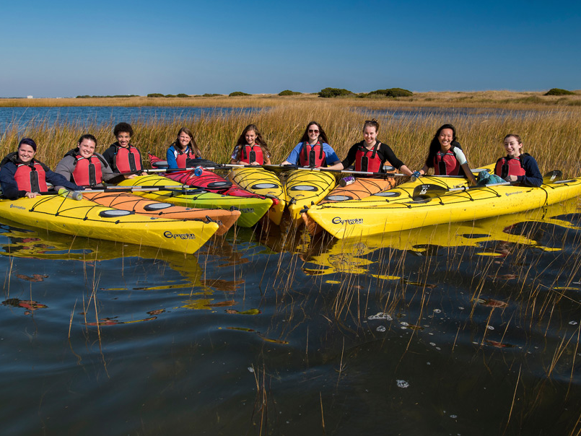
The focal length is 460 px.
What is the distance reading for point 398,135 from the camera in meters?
10.6

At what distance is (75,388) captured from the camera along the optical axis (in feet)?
7.78

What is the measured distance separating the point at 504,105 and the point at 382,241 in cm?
2580

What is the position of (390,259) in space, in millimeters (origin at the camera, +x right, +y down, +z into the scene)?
(935, 390, 4366)

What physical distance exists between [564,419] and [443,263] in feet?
7.22

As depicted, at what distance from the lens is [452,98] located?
124ft

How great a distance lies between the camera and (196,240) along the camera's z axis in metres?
4.32

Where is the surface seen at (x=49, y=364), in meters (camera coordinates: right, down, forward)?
(-1.36, 0.83, 2.57)

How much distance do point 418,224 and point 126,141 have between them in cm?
436

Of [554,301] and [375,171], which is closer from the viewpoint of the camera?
[554,301]

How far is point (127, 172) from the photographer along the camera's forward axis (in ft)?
21.1

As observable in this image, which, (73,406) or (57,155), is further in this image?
(57,155)

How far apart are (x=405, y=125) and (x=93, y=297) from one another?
9169 mm

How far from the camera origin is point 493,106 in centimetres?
2722

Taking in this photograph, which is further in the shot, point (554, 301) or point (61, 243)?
point (61, 243)

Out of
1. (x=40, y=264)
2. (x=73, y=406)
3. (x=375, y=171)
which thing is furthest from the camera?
(x=375, y=171)

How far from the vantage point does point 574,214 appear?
20.5 feet

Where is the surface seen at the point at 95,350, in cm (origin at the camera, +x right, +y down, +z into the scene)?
(-116, 79, 271)

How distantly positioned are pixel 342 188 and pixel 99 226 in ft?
9.63

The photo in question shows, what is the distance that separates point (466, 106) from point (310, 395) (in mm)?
28356

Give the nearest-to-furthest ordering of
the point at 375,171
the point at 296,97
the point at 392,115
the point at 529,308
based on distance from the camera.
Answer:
1. the point at 529,308
2. the point at 375,171
3. the point at 392,115
4. the point at 296,97

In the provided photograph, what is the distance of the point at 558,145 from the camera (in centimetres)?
1044

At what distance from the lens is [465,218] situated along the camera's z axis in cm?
580
